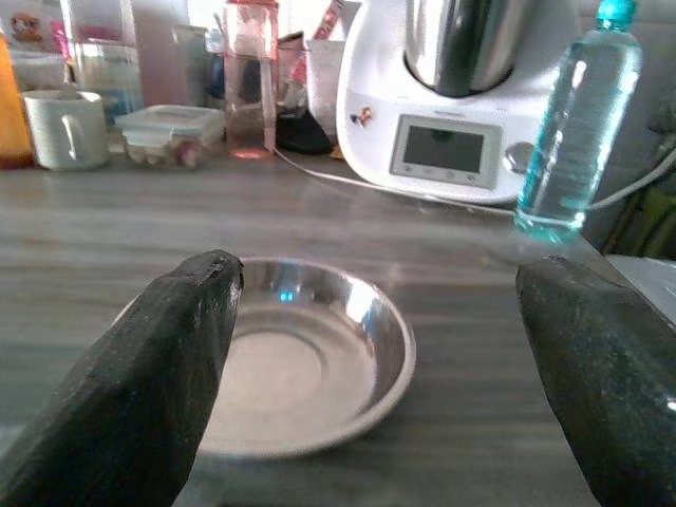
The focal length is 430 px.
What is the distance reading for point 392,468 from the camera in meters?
0.191

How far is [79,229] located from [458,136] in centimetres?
41.8

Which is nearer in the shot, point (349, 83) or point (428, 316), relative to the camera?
point (428, 316)

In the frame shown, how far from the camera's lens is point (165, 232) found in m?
0.392

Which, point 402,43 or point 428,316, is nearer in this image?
point 428,316

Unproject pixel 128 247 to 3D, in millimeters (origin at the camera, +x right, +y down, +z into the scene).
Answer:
(-174, 5, 360)

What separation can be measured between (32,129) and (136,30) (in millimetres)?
197

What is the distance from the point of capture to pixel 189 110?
630mm

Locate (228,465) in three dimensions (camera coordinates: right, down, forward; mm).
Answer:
(-46, 98, 185)

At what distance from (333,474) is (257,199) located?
0.354 m

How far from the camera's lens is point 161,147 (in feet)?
1.767

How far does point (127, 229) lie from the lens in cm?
39.1

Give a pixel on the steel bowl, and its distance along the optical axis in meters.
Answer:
(284, 358), 0.245 meters

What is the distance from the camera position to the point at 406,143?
52.2cm

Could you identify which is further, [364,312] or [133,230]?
[133,230]

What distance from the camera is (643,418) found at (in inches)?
2.33

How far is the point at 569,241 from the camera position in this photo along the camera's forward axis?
45.0 centimetres

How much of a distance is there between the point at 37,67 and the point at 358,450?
2.074 ft
